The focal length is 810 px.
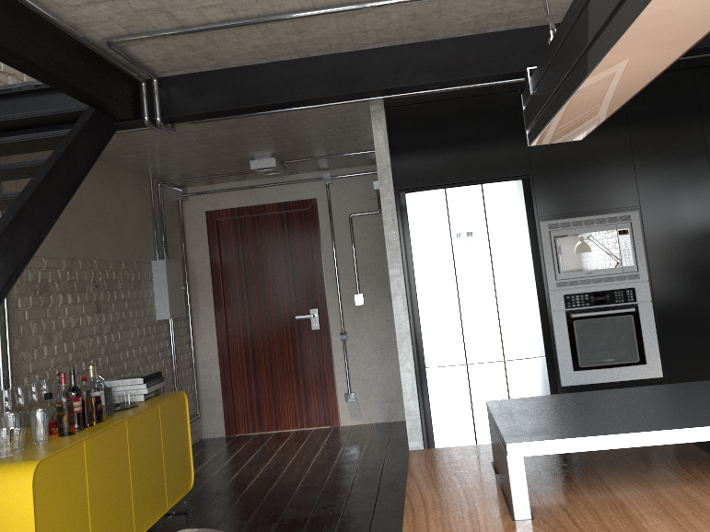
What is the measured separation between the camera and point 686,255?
4.87 meters

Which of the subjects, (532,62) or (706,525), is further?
(532,62)

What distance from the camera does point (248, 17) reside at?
3.23 metres

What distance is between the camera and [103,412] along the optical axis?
4.45 meters

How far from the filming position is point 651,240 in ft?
16.0

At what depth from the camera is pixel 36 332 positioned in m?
4.88

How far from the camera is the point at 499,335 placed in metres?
4.96

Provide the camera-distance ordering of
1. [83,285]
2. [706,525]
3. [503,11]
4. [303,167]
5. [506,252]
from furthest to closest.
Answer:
[303,167] > [83,285] > [506,252] > [503,11] > [706,525]

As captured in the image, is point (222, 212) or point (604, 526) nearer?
point (604, 526)

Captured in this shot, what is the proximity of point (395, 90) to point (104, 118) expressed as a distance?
1395 mm

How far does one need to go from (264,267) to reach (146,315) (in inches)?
62.6

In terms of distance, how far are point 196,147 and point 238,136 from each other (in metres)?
0.43

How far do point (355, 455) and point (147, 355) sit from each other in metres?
1.88

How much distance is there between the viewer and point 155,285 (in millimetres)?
7073

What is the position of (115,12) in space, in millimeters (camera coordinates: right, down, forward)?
(-910, -962, 3002)

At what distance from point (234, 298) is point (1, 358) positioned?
12.5ft

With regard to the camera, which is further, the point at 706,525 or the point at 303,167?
the point at 303,167

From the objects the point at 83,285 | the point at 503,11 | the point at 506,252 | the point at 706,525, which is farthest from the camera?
the point at 83,285

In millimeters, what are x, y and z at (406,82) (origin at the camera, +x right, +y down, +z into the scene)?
(249, -883, 3868)

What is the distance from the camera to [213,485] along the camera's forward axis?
20.0 ft

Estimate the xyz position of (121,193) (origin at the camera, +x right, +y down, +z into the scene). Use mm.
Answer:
(-1876, -578, 6462)

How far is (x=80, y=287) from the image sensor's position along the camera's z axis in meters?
5.56

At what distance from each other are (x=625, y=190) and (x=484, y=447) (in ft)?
8.21
